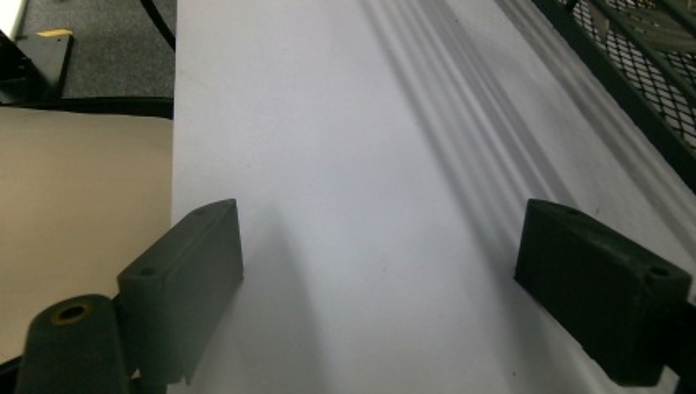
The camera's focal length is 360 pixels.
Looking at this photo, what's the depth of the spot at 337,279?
4.0 inches.
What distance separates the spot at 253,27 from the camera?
6.1 inches.
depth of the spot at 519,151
4.8 inches.
